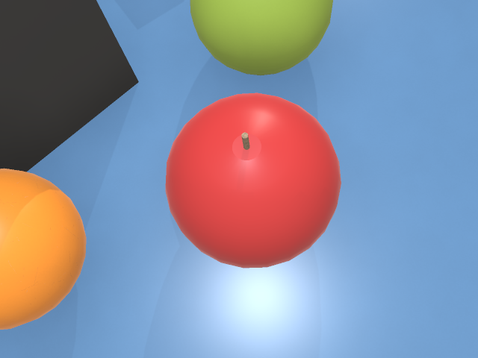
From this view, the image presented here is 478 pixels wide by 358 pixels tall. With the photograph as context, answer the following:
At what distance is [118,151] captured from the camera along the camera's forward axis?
10.74 inches

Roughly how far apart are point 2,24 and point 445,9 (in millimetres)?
247

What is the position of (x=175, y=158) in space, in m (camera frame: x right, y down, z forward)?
(-0.027, -0.009, 0.199)

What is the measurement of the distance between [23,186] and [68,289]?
0.052 m

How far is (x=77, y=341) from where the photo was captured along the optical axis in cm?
23.6

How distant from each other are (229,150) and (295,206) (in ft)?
0.111

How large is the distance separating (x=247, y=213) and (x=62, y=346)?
0.421 feet

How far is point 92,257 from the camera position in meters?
0.251

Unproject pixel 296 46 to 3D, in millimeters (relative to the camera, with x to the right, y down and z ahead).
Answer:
(29, -67, 238)

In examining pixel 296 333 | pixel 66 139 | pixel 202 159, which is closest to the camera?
pixel 202 159

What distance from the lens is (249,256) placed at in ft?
0.638

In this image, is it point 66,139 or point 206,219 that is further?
point 66,139

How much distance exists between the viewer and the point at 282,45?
0.235 m

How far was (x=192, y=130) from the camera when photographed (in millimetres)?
198

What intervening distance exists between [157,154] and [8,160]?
0.081 m

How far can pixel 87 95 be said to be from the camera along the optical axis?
26.5 cm

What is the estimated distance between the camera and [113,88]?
0.905ft

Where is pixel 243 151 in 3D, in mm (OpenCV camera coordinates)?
(2, -11, 184)

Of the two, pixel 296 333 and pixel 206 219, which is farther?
pixel 296 333

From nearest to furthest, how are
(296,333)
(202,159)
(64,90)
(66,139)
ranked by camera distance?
1. (202,159)
2. (296,333)
3. (64,90)
4. (66,139)

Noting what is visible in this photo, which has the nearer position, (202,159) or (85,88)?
(202,159)

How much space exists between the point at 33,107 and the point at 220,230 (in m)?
0.127

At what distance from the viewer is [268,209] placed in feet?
0.596
